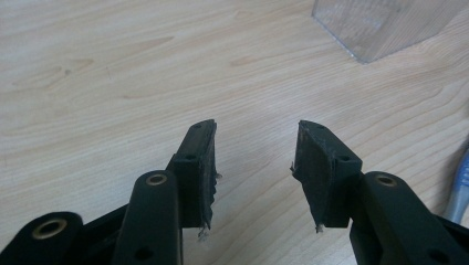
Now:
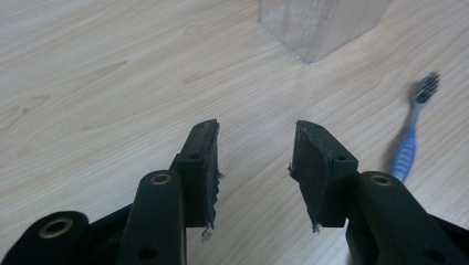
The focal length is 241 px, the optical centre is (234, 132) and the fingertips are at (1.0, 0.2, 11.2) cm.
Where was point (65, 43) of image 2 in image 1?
[114, 13]
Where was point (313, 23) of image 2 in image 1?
[370, 24]
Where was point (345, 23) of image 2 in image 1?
[407, 28]
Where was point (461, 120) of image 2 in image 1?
out of view
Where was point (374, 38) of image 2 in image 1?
[435, 46]
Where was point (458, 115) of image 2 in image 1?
out of view
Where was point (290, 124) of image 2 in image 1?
[340, 121]
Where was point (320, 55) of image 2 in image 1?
[376, 56]
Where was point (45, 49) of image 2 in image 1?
[94, 16]
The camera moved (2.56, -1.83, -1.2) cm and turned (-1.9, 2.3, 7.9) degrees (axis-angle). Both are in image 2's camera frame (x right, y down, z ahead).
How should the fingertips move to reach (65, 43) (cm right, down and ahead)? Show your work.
Same point in image 1: (114, 13)
Lens distortion: small
With the camera's turn undone = (114, 13) rotated by (1.9, -2.3, -7.9) degrees = (83, 19)
Disparity in y = 19 - 43 = -24 px
Pixels from centre = 19 - 132 = -113 px
Depth = (focal length × move down - pixels from centre × move ahead) / disparity = (241 × (-1.83) - (-113) × (-1.2)) / (-24) = (-441.03 - 135.6) / (-24) = -576.63 / (-24) = 24.0 cm
Right of the camera ≈ -17.0 cm
Down from the camera ≈ -9.0 cm
Offset = (right, down, depth) - fingertips = (-17.0, -9.0, 24.0) - (1.0, 0.2, 11.2) = (-18.0, -9.2, 12.8) cm
Would closing now pinch that exact spot? no
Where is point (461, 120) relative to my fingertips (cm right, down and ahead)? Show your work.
Same point in image 1: out of view, so can't triangulate
Depth by eye ≈ 19.5 cm
Right of the camera ≈ 18.6 cm
Down from the camera ≈ -1.0 cm
Offset = (right, down, depth) - fingertips = (18.6, -1.0, 19.5) - (1.0, 0.2, 11.2) = (17.6, -1.2, 8.3) cm
Would closing now pinch that exact spot? no
